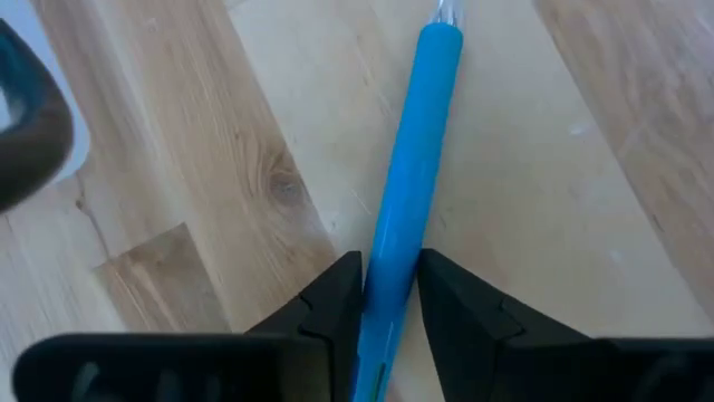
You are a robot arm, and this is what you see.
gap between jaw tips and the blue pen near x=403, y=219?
approx 0.7 inches
